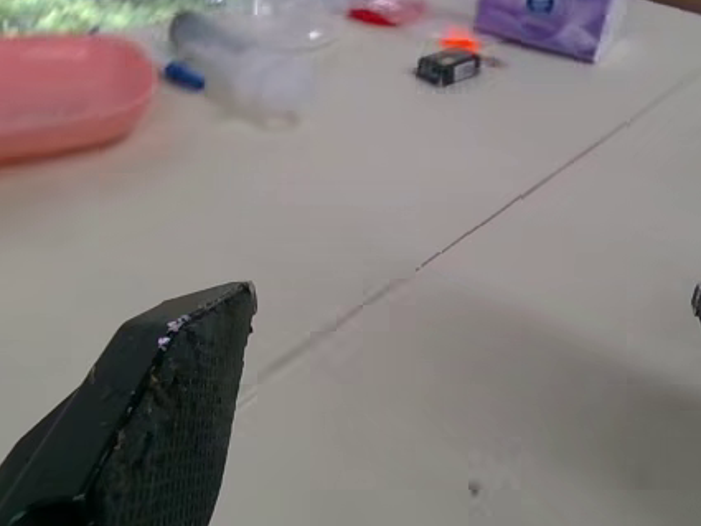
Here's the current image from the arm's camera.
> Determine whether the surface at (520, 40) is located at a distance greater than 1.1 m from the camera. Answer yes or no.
no
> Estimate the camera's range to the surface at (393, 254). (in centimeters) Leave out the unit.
33.3
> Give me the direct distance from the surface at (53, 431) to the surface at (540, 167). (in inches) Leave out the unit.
14.5
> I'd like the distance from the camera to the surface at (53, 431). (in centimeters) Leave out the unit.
6.6
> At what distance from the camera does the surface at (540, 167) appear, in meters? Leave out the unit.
0.396
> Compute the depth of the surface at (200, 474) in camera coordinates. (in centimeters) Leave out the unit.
8.0
